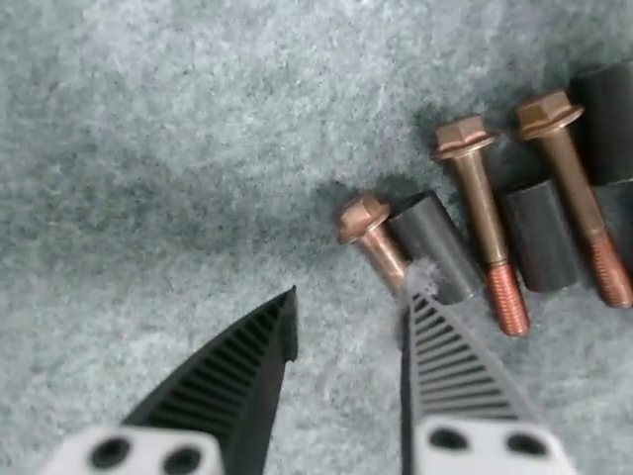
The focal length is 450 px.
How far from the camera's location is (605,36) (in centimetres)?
13.6

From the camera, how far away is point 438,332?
0.11 metres

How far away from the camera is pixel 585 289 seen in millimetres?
148

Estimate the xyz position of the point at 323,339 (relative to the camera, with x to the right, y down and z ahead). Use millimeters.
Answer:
(3, 36, 155)

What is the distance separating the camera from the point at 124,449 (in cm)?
7.4

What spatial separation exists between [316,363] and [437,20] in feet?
0.39

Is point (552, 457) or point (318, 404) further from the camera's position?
point (318, 404)

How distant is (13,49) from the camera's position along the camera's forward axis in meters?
0.14

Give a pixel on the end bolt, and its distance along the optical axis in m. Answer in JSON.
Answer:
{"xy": [368, 231], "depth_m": 0.135}

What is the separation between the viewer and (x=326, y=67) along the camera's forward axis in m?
0.14

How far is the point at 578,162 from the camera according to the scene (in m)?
0.13

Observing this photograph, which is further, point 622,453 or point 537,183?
point 622,453

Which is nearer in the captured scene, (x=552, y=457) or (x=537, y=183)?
(x=552, y=457)

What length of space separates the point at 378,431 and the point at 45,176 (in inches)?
5.67

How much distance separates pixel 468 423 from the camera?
2.99 inches

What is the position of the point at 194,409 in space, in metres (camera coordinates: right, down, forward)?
(-0.024, 0.033, 0.087)

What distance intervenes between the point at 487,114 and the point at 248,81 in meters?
0.08

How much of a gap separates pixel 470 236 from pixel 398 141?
39 millimetres
